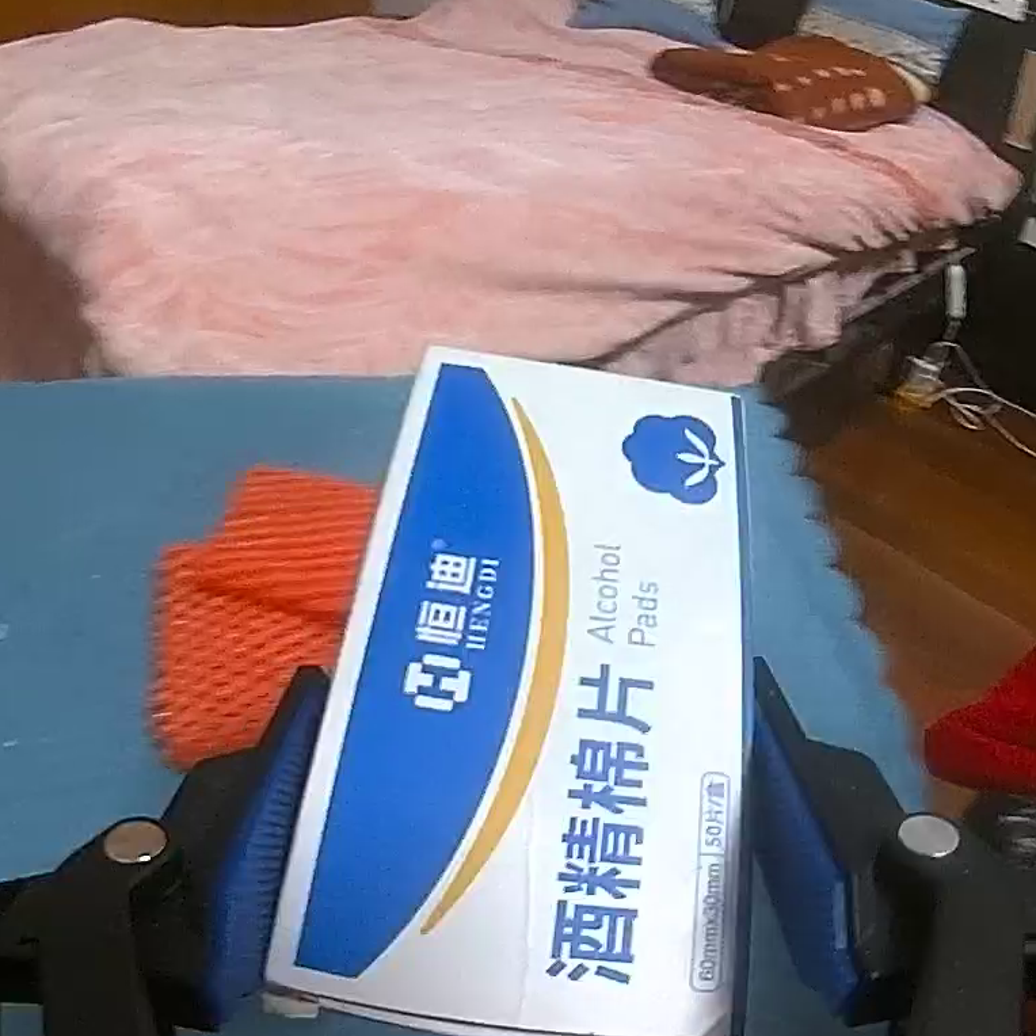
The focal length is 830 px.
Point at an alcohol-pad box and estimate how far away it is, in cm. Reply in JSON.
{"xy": [517, 856], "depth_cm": 8.7}
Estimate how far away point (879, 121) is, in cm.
155.0
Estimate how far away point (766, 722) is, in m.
0.099
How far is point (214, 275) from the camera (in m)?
0.573
